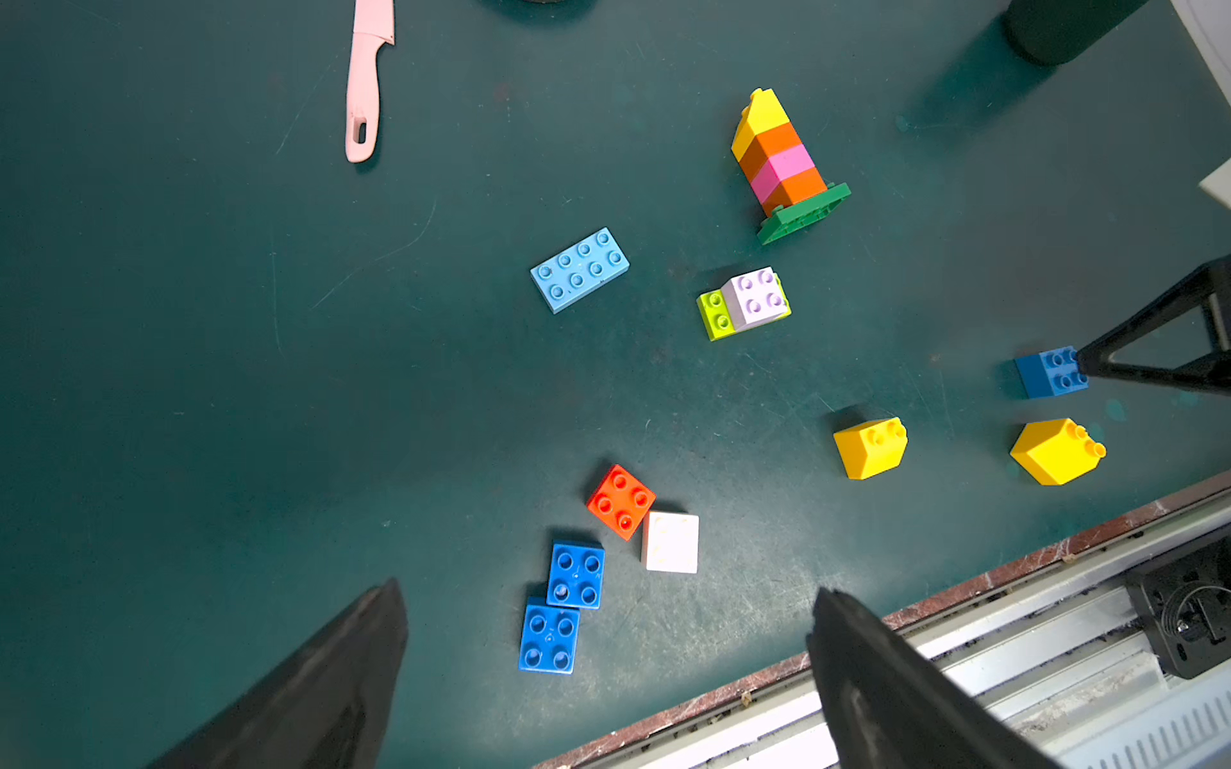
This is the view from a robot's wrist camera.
If a person has spotted the light-blue brick at (592, 263), is looking leftward in the picture the right advice for finding the pink knife at (361, 100)?
(a) yes
(b) no

(a)

Setting something down next to the light-blue brick at (592, 263) but not between the light-blue brick at (592, 263) and the pink knife at (361, 100), which side of the light-blue brick at (592, 263) should it go, right or left?
(a) left
(b) right

(b)

